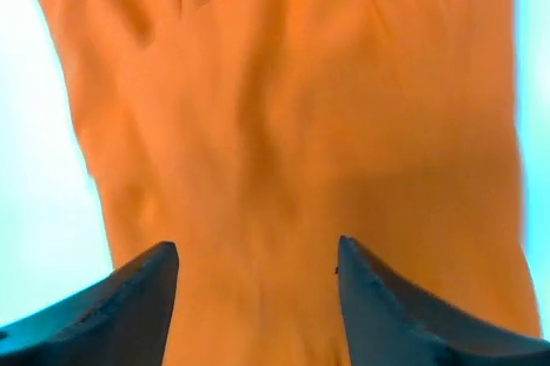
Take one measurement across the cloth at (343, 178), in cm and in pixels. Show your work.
True size: about 20.8 cm
Opposite edges: (98, 189), (520, 171)
Size in the image = sqrt((520 - 98)^2 + (189 - 171)^2) = 422 px
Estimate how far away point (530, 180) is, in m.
0.186
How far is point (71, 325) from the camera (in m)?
0.081
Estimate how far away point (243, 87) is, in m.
0.215
